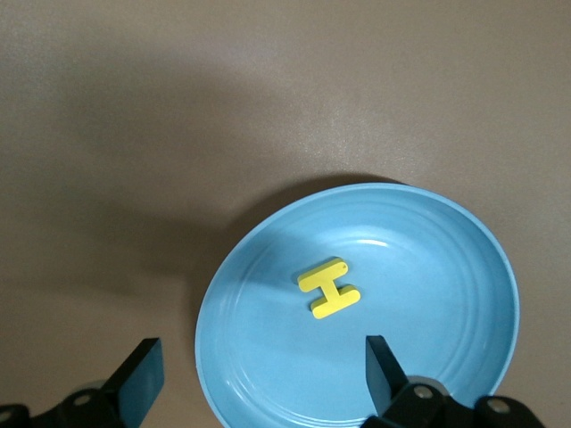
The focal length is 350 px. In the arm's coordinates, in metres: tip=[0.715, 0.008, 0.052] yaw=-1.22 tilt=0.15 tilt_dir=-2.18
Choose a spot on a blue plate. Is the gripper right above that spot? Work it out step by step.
Blue plate: at (428, 268)
Where the gripper would land: (261, 294)
Offset right in the image ≈ 0.106 m
Offset up in the image ≈ 0.011 m
Image right, in the arm's axes = (cos(yaw), sin(yaw)) = (cos(-1.22), sin(-1.22)) = (0.344, -0.939)
Image up, in the arm's axes = (-sin(yaw), cos(yaw)) = (0.939, 0.344)
Move = offset right · image right + offset up · image up = 0.106 · (0.344, -0.939) + 0.011 · (0.939, 0.344) = (0.047, -0.096) m
Target = tip + move = (0.715, 0.008) + (0.047, -0.096) = (0.762, -0.088) m
Distance to move = √(0.047² + (-0.096)²) = 0.107 m
Lined up (within 0.02 m)? 0.107 ≥ 0.02, so no
